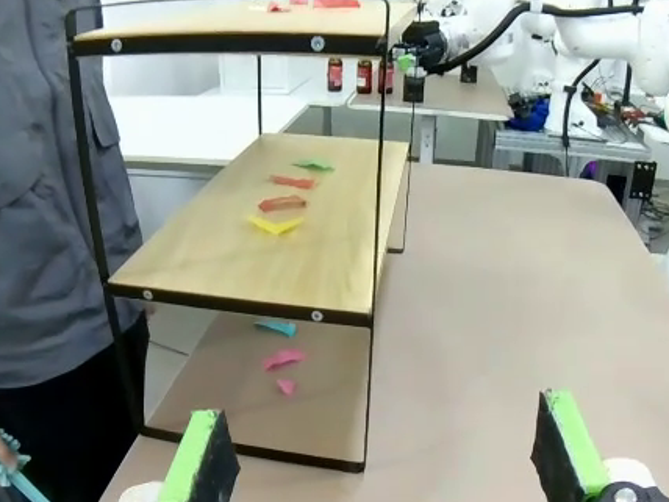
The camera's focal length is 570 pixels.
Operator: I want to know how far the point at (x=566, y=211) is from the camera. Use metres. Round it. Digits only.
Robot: 0.94
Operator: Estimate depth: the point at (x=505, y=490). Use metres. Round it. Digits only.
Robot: 0.43
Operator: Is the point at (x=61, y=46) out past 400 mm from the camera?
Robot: Yes
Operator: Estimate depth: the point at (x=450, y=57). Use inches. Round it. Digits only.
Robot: 43
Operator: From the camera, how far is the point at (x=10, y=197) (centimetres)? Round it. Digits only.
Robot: 52
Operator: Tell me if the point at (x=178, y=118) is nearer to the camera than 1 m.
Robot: No
